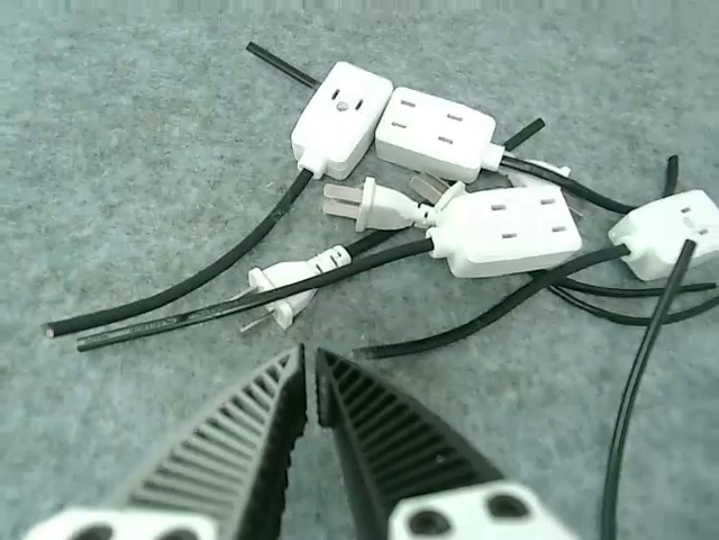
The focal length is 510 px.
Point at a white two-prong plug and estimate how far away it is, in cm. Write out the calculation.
Location: (375, 207)
Edge pixels: (322, 206), (414, 201)
Size in pixels = √((414 − 322)² + (206 − 201)²) = 92 px
Real size ≈ 3.8 cm
Depth = focal length × real size / size in pixels = 510 × 3.8 / 92 = 21.1 cm
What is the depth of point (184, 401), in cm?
17.5
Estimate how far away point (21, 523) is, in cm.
15.1
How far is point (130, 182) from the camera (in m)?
0.218
